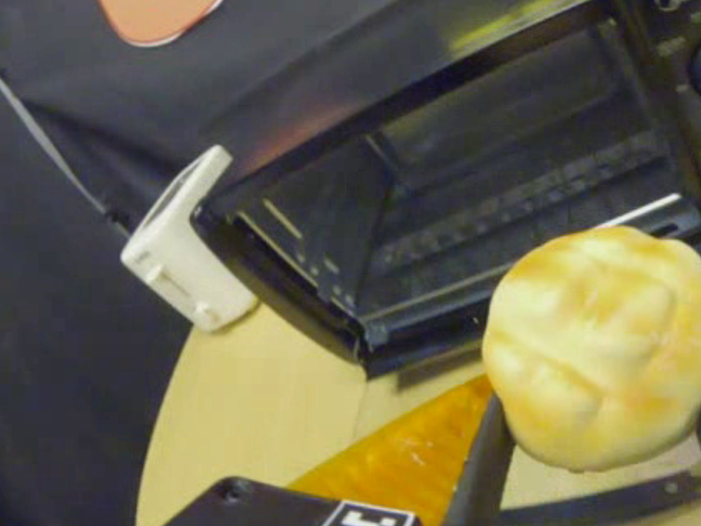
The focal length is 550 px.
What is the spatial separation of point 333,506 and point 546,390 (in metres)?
0.063

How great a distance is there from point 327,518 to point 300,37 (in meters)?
0.828

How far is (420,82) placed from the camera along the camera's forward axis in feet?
0.755

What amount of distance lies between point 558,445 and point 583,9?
0.198m

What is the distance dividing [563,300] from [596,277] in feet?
0.038

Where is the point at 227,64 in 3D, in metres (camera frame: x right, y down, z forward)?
(-0.231, -0.342, 0.824)

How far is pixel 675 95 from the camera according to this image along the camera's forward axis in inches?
8.20

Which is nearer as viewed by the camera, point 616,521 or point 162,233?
point 616,521

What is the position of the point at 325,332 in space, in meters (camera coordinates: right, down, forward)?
(-0.020, 0.054, 0.376)

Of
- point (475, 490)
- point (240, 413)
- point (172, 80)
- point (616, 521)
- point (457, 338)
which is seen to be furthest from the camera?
point (172, 80)

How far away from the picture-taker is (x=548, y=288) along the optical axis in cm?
13.1

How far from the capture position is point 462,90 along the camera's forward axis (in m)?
0.230

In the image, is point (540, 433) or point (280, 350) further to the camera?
point (280, 350)

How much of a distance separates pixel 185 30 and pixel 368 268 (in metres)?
0.652

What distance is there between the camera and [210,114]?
0.865m

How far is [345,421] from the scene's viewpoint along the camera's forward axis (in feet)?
1.302

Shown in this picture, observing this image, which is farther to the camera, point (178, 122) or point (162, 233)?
point (178, 122)

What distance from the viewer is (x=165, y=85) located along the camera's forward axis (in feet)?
2.743

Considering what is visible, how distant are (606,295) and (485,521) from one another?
7.2 cm

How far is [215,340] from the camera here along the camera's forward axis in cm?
64.6

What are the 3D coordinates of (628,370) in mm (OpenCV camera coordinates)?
(63, 31, 114)

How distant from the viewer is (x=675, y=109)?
0.703ft

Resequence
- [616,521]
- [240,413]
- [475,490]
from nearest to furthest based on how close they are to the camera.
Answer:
1. [475,490]
2. [616,521]
3. [240,413]
